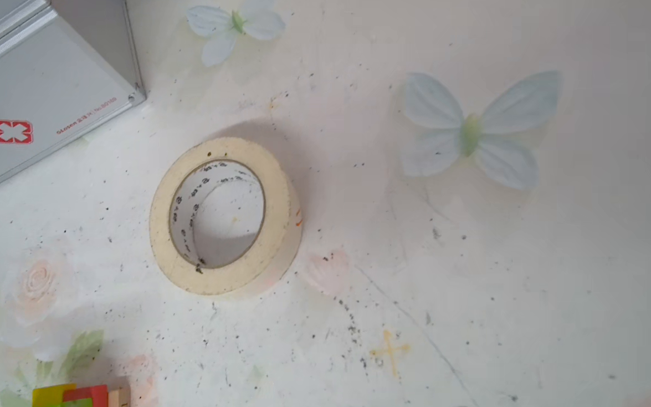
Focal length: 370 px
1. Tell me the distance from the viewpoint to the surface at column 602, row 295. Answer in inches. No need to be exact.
10 in.
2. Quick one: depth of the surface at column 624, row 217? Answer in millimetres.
260 mm.
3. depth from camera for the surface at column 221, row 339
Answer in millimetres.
274 mm.
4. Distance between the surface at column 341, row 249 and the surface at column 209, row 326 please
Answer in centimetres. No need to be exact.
12 cm.
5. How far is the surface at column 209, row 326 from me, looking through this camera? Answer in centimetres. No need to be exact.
28 cm.
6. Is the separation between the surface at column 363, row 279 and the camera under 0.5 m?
Yes.
